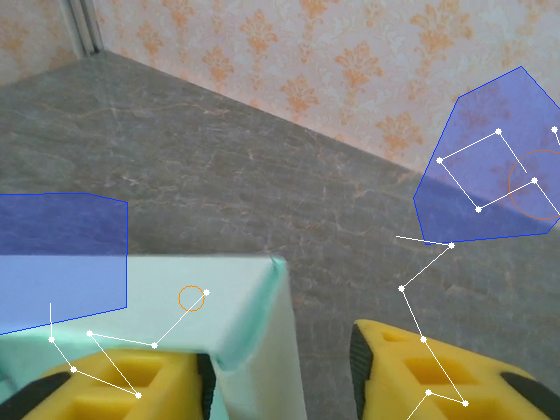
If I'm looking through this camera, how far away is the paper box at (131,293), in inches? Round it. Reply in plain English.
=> From the lens, the paper box at (131,293) is about 4 in away.
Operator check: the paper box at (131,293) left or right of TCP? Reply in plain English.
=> In this image, the paper box at (131,293) sits on the gripper's left.
